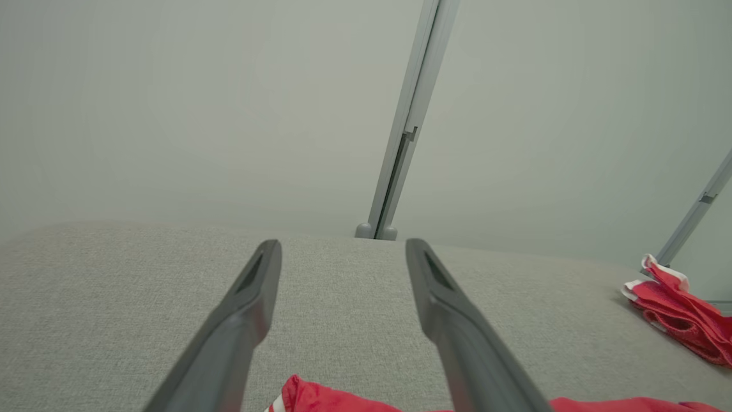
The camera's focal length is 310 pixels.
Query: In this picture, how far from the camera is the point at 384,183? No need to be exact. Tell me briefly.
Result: The depth at the point at 384,183 is 79 cm.
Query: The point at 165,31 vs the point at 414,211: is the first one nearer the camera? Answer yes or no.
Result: yes
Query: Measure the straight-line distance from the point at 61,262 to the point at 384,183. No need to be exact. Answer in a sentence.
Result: The straight-line distance between the point at 61,262 and the point at 384,183 is 63 cm.
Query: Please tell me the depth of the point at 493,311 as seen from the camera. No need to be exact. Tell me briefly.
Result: The point at 493,311 sits 36 cm from the camera.
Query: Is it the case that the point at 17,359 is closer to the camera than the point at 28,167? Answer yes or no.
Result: yes
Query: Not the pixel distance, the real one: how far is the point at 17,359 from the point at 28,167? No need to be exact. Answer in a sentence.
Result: The straight-line distance between the point at 17,359 and the point at 28,167 is 66 cm.
